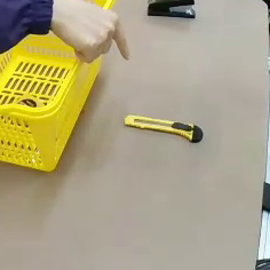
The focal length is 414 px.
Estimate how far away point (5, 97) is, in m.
0.789
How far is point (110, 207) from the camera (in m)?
0.663
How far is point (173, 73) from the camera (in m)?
0.838
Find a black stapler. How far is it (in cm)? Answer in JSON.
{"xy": [172, 5], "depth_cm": 92.9}
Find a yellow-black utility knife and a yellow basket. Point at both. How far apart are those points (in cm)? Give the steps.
Yellow-black utility knife: at (162, 126), depth: about 74.5 cm
Yellow basket: at (14, 72), depth: about 82.8 cm
Difference in the image plane: about 32.6 cm
Depth difference = 82.8 - 74.5 = 8.3 cm
Total distance = sqrt(difference in the image plane^2 + depth difference^2) = sqrt(32.6^2 + 8.3^2) = 33.6 cm
